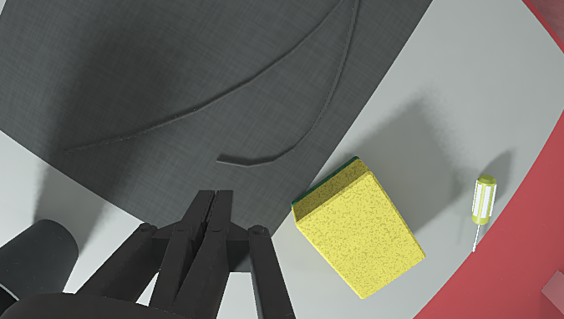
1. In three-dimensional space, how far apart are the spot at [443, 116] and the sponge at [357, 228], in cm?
12 centimetres.
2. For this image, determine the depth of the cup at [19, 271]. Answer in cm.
20 centimetres.
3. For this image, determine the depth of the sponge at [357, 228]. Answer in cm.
26 centimetres.
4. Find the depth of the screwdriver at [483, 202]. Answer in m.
0.29 metres.
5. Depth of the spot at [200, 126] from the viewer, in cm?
26 centimetres.
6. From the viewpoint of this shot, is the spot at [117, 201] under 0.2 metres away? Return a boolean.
False
